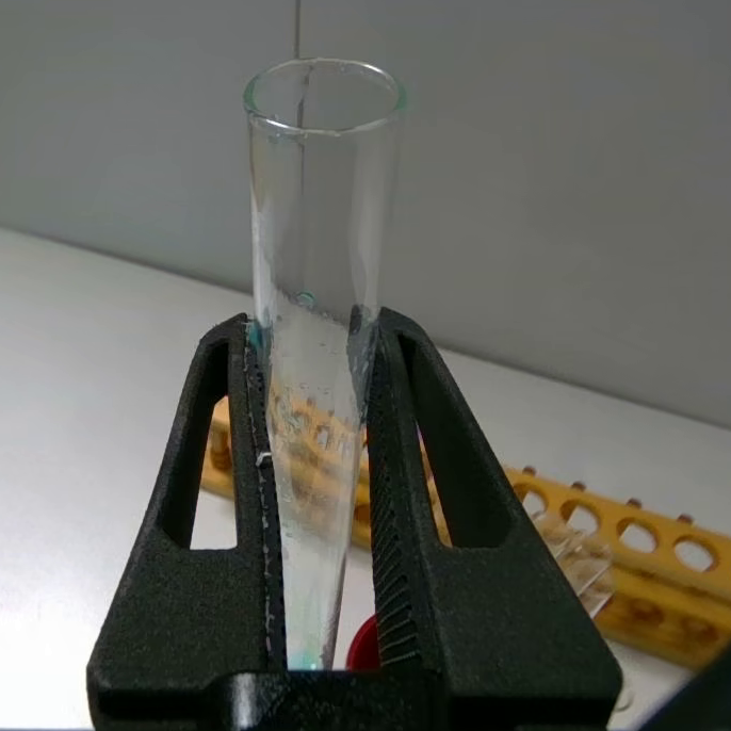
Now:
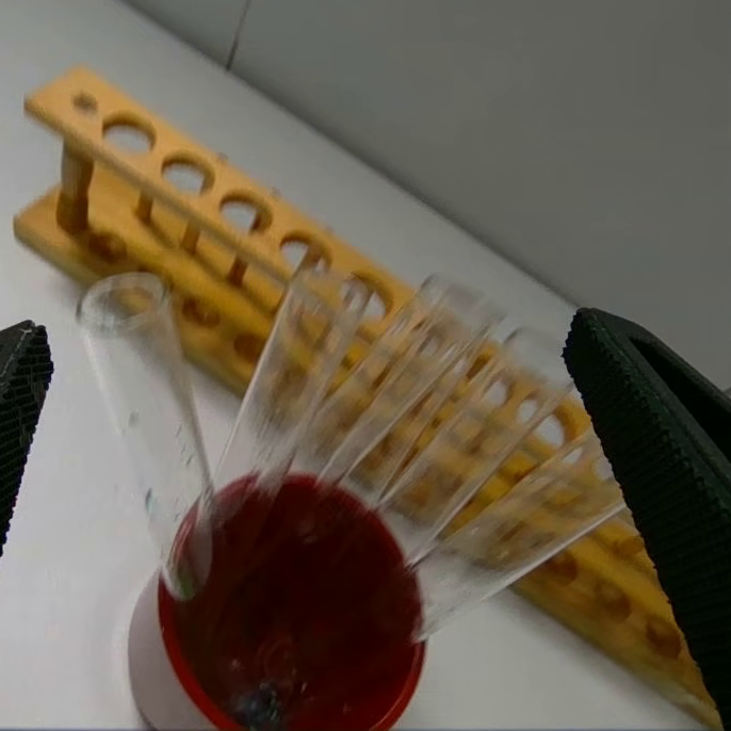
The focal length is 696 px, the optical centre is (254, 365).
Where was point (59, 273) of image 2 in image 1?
[222, 499]
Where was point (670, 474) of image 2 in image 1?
on the gripper
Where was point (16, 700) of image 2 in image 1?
out of view
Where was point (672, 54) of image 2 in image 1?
[595, 219]
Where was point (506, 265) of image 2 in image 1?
[546, 381]
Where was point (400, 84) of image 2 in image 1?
[416, 283]
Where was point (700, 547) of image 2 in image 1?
on the gripper
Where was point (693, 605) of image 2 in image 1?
on the gripper
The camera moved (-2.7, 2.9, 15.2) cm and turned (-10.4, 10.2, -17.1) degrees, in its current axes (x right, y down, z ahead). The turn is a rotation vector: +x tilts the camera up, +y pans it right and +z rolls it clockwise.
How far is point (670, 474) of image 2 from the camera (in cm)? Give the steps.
Same point in image 1: it moves with the camera, so can't triangulate
Depth by eye ≈ 9.2 cm
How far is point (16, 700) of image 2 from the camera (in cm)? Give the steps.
Same point in image 1: out of view, so can't triangulate
Depth by eye ≈ 23.8 cm
